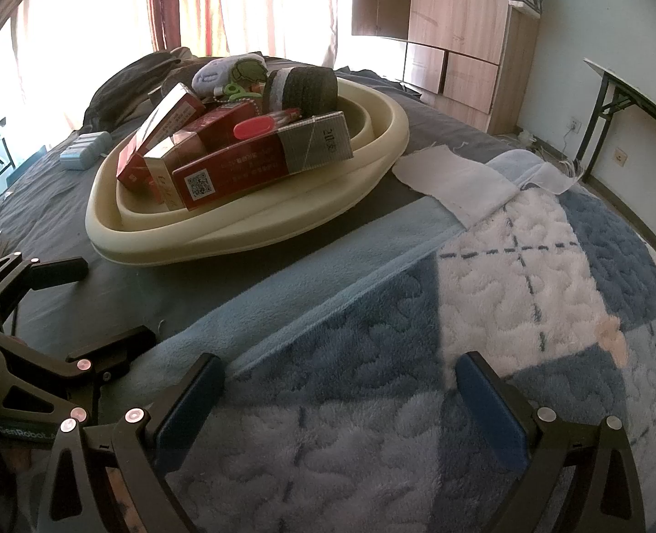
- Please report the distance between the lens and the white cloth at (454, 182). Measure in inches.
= 7.0
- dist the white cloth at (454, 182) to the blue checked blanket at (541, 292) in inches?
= 3.8
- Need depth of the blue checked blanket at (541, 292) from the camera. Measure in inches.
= 4.7
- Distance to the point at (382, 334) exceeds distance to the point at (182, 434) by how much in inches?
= 1.9
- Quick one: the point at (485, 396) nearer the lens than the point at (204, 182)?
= Yes
